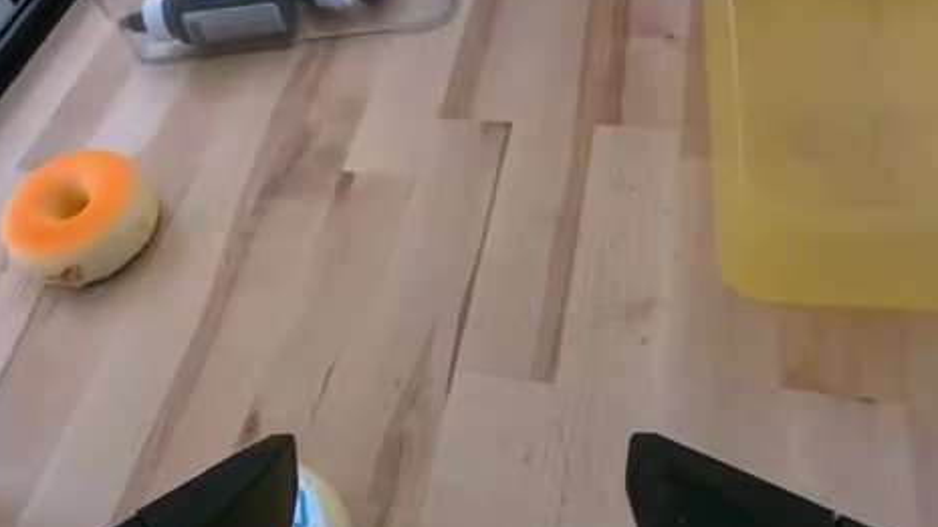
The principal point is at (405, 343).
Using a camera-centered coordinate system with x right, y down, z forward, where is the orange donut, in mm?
(-167, -62, 334)

